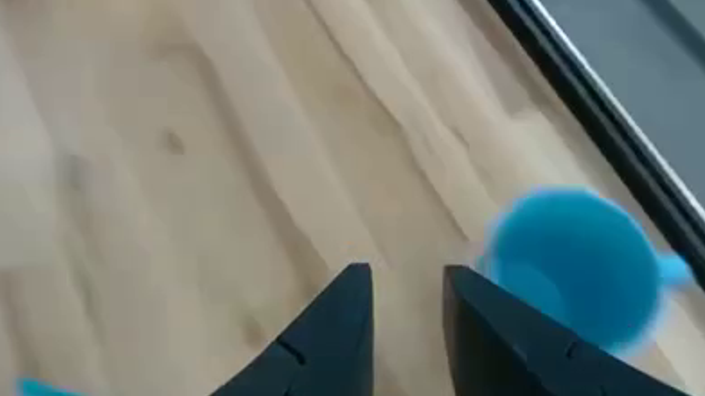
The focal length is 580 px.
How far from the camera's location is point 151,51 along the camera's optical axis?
442 mm

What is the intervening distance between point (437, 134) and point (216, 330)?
0.206 metres

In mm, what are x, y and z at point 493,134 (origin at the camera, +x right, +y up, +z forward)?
(105, 48, 435)

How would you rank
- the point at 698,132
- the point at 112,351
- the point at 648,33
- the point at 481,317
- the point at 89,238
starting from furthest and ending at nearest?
the point at 648,33 → the point at 698,132 → the point at 89,238 → the point at 112,351 → the point at 481,317

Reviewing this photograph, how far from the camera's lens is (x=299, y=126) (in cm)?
42.4

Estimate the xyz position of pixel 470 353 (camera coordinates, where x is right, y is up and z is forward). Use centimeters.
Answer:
(1.8, -2.4, 9.1)

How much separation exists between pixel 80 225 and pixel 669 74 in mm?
1649

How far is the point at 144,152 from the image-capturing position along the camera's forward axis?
0.405 m

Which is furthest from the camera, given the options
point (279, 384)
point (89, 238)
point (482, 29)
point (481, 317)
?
point (482, 29)

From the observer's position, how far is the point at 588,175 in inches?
16.78

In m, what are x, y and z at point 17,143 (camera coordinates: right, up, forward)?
(-0.227, 0.037, 0.400)

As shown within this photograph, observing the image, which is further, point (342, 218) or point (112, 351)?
point (342, 218)

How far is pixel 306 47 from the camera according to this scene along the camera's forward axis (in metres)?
0.455

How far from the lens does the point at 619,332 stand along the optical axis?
29.5 centimetres

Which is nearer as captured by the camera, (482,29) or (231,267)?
(231,267)

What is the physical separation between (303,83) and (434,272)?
6.75 inches

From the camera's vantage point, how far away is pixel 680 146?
58.87 inches

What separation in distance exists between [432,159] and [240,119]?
0.141 m

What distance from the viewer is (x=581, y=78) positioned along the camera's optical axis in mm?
452

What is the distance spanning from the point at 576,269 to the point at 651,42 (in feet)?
5.147

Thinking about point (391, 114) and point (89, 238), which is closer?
point (89, 238)

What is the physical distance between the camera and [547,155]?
1.414ft

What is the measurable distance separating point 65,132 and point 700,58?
1.741m
